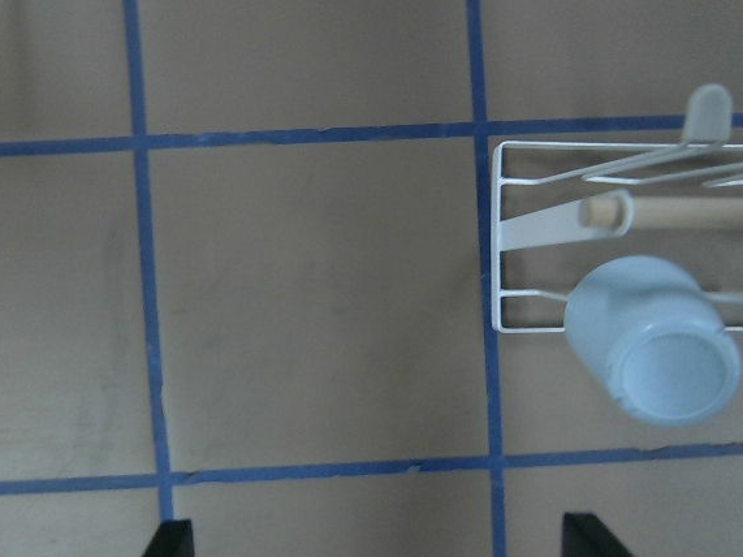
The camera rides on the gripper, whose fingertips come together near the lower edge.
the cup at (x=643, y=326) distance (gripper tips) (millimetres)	184
